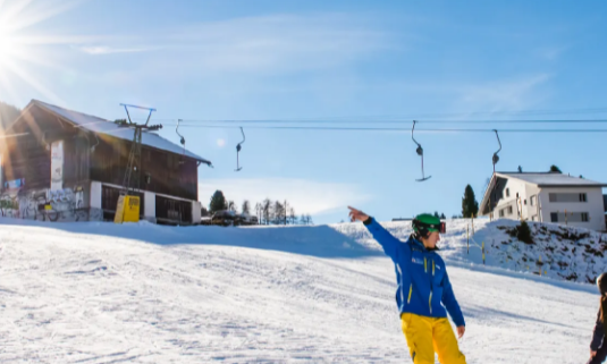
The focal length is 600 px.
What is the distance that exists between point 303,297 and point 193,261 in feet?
15.7

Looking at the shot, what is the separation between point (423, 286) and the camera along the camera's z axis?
4619mm

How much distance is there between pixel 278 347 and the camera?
720 centimetres

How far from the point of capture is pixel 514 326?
34.2 ft

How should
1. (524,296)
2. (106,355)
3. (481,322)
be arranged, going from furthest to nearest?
(524,296)
(481,322)
(106,355)

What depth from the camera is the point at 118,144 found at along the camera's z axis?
3695cm

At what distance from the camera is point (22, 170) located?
3827 cm

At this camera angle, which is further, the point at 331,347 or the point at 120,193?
the point at 120,193

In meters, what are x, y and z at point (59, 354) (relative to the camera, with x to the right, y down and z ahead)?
(-2.59, 1.84, 6.54)

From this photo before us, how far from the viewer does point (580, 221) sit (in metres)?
45.0

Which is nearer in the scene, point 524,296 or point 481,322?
point 481,322

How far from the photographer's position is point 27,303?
937 centimetres

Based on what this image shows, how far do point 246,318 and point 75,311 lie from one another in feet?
8.11

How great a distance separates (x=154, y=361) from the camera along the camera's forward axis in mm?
6372

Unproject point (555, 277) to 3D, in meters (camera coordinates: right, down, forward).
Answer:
(11.75, 4.45, 27.23)

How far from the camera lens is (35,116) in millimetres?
38318

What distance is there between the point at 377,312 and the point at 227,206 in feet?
210

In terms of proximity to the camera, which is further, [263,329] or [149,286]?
[149,286]

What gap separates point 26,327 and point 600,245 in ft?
109

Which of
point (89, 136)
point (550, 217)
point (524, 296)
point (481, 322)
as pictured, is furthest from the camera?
point (550, 217)

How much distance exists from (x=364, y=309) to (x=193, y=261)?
6128 millimetres

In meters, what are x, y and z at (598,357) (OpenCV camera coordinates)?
(2.77, 1.66, 5.45)

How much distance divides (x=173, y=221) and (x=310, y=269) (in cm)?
2549
